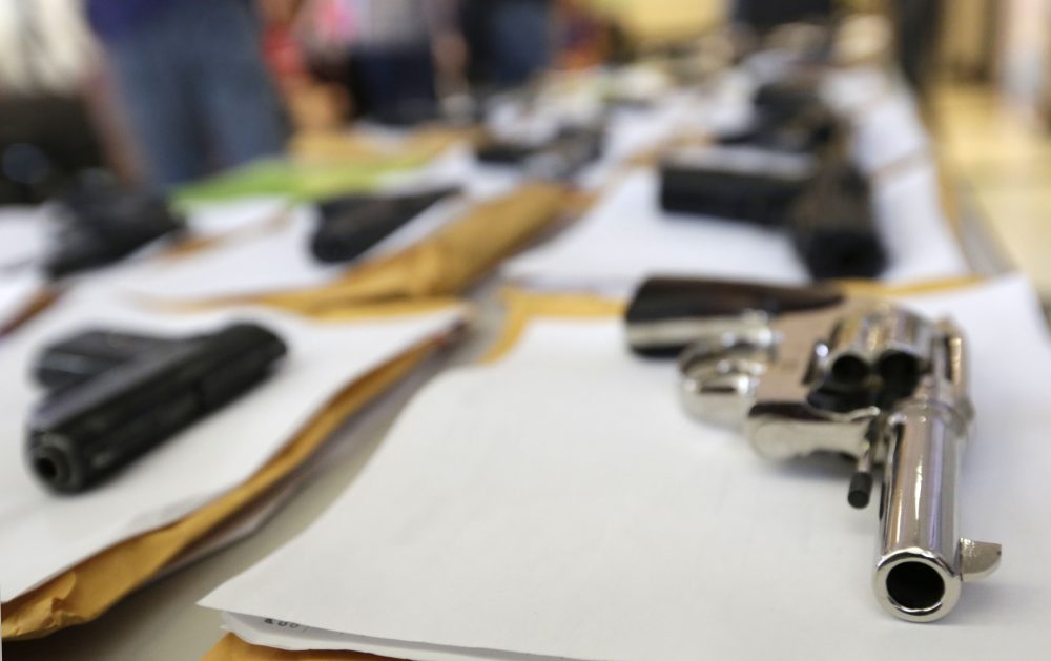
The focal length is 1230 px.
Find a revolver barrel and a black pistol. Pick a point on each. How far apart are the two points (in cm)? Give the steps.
Revolver barrel: at (926, 500), depth ≈ 33.6 cm
Black pistol: at (134, 395), depth ≈ 45.1 cm
Gap across the image ≈ 25.3 cm
Depth gap = 45.1 - 33.6 = 11.5 cm
Total distance = √(gap across the image² + depth gap²) = √(25.3² + 11.5²) = 27.8 cm
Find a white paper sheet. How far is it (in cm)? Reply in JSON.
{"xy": [724, 243], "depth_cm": 62.5}
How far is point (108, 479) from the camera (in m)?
0.44
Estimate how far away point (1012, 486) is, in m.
0.38
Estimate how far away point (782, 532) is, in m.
0.37
